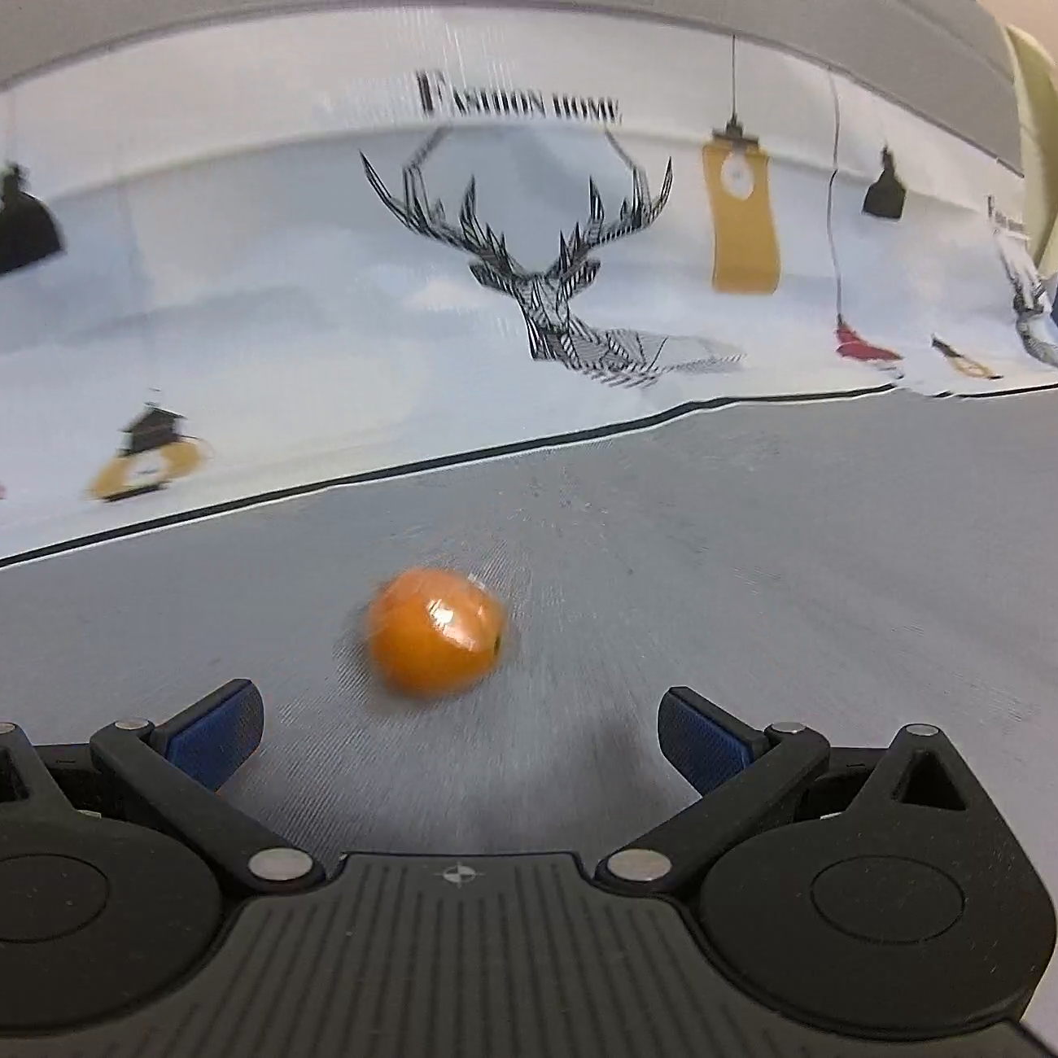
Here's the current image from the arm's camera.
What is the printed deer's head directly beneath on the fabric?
The deer's head is beneath the printed words "Fashion Home".
How much jaw opening does the small orange fruit at (436, 644) require in inches? Tell me briefly.
1.6 inches wide.
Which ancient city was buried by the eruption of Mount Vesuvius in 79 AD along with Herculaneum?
Pompeii was buried by that eruption along with Herculaneum.
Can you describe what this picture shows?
A black gripper with open jaws faces a shiny orange fruit on a grey surface, with a pale printed fabric showing a deer and hanging lamps behind it.
Find the distance between the small orange fruit at (436, 644) and the camera. Measure in inches. Answer in a sentence.
I'd estimate 6.4 inches.
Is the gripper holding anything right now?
No, the gripper's jaws are open and not holding anything.
